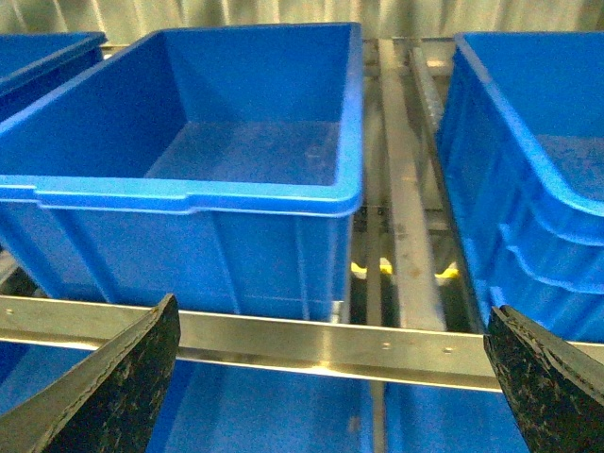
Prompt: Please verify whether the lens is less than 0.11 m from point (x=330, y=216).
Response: No.

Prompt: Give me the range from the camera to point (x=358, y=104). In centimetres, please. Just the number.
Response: 39

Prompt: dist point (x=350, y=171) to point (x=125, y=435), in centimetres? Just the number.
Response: 24

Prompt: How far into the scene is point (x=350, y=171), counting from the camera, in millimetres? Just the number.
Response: 283

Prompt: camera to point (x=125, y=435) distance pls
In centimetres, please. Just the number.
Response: 8

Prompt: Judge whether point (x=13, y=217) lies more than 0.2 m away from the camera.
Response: Yes.

